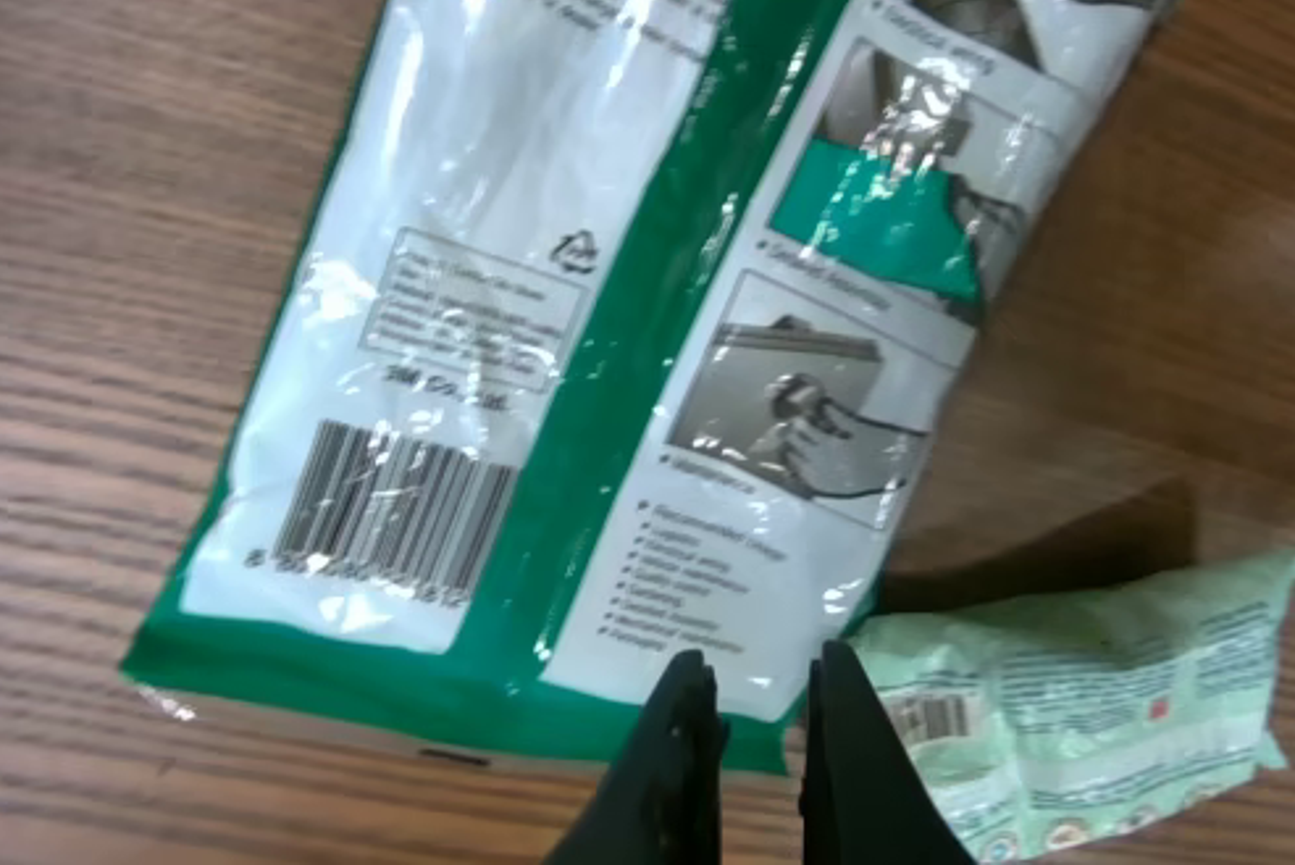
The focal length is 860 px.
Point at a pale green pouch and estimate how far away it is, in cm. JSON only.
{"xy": [1075, 703], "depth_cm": 19.7}
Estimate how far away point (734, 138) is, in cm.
15.6
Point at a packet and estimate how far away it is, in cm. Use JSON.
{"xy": [721, 127], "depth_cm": 15.4}
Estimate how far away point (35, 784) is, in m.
0.179
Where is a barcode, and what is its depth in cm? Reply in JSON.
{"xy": [400, 500], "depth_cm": 16.0}
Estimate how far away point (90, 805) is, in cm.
18.3
